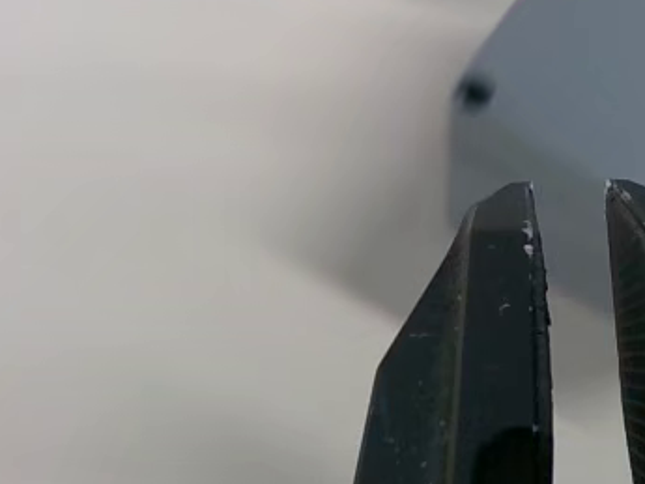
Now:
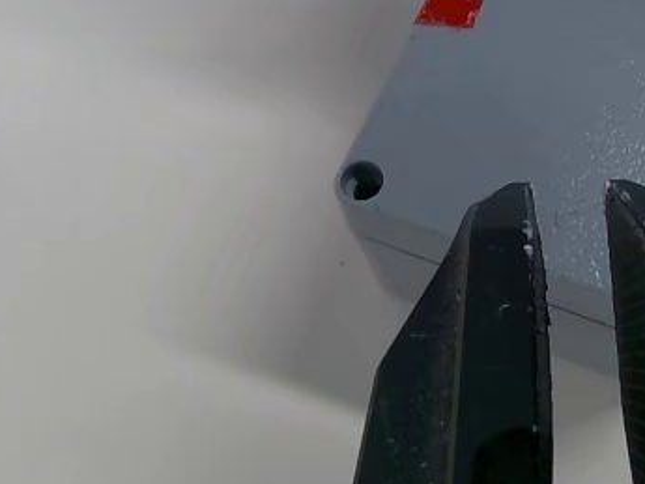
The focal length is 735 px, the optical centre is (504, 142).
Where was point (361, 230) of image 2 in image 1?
[462, 140]
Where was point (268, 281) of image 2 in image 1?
[347, 197]
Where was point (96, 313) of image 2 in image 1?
[190, 198]
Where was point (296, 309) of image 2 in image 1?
[369, 225]
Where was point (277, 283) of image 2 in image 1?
[356, 200]
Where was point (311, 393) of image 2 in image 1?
[373, 299]
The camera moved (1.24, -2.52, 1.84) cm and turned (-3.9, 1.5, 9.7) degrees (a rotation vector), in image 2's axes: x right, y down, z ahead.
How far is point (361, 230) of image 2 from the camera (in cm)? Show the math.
In image 1: (462, 140)
Lens distortion: small
Without the rotation = (462, 140) rotated by (3.9, -1.5, -9.7) degrees = (439, 99)
Parallax in y = 99 - 230 = -131 px
Pixels from centre = 99 - 142 = -43 px
Depth = (focal length * move down - pixels from centre * move ahead) / parallax = (735 * (-2.52) - (-43) * 1.84) / (-131) = (-1852.2 - (-79.12)) / (-131) = -1773.08 / (-131) = 13.5 cm
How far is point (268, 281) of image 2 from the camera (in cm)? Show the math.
In image 1: (347, 197)
Lens distortion: small
Without the rotation = (347, 197) rotated by (3.9, -1.5, -9.7) degrees = (335, 175)
Parallax in y = 175 - 281 = -106 px
Pixels from centre = 175 - 142 = 33 px
Depth = (focal length * move down - pixels from centre * move ahead) / parallax = (735 * (-2.52) - 33 * 1.84) / (-106) = (-1852.2 - 60.72) / (-106) = -1912.92 / (-106) = 18.0 cm
